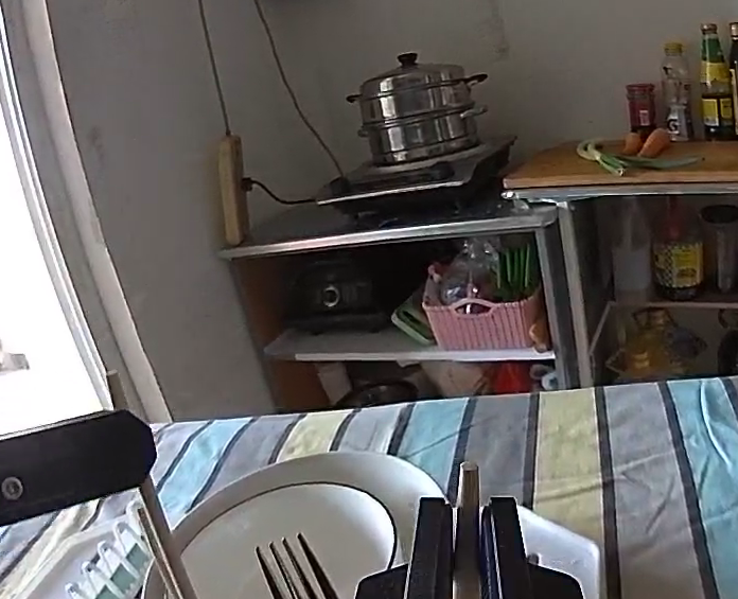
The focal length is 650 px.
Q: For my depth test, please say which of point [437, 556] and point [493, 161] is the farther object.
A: point [493, 161]
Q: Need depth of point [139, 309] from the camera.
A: ~1237mm
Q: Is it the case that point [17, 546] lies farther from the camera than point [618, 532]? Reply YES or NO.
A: YES
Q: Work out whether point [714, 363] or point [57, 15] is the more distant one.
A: point [714, 363]
